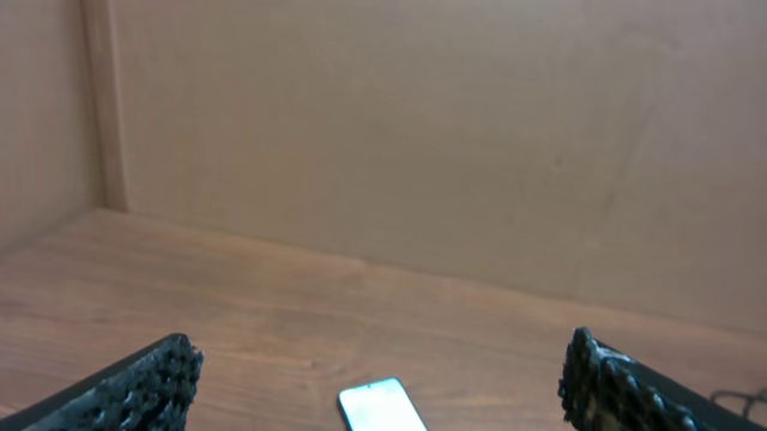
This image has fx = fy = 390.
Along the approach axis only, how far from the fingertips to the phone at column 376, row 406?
That'd be 21.4 cm.
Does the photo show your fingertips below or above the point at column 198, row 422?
The fingertips appear above the point at column 198, row 422 in the photo.
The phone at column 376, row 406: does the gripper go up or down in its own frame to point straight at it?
Move down.
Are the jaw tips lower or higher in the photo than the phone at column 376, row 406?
In the photo, the jaw tips appear higher than the phone at column 376, row 406.
